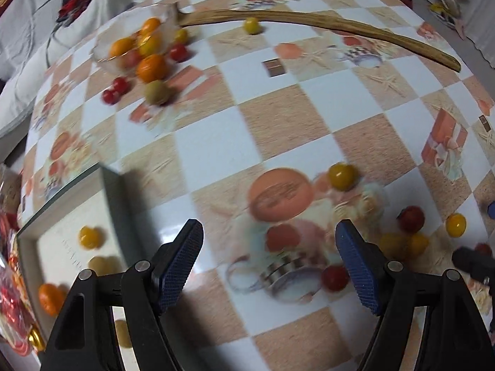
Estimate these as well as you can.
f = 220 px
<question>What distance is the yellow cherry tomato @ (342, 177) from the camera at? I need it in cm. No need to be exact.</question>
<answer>15</answer>
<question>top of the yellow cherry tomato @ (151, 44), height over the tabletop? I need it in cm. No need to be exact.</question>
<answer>4</answer>
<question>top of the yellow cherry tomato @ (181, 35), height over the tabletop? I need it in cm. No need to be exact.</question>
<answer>2</answer>
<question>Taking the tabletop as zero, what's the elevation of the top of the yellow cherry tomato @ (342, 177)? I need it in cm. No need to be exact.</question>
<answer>2</answer>
